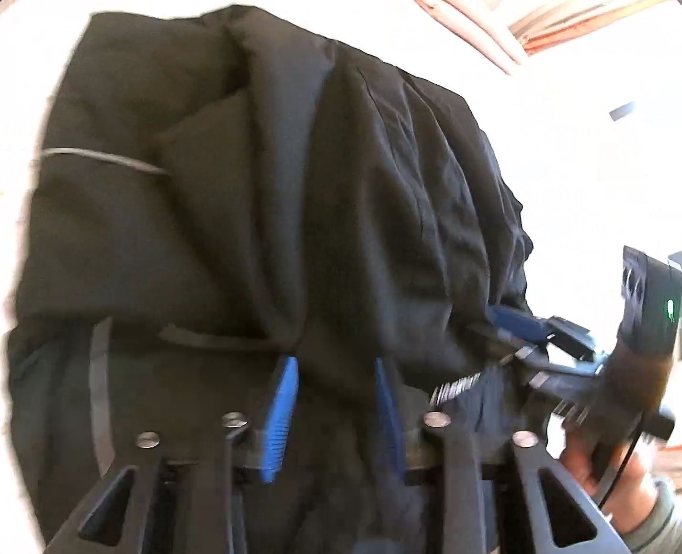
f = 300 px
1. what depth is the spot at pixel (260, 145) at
5.0 in
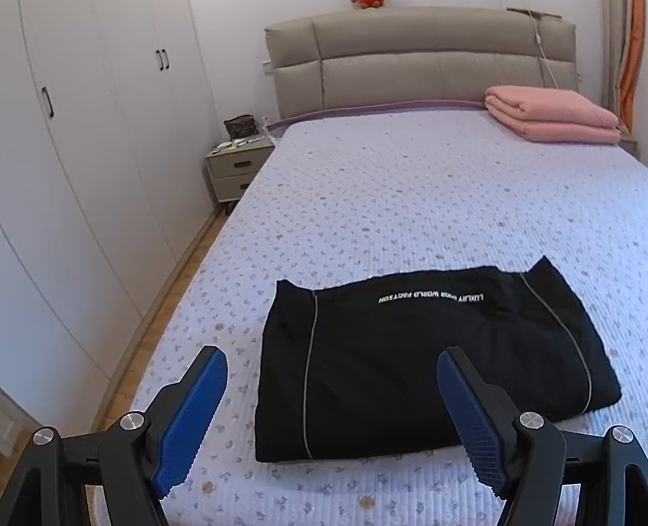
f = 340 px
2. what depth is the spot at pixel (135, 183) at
56.1 in
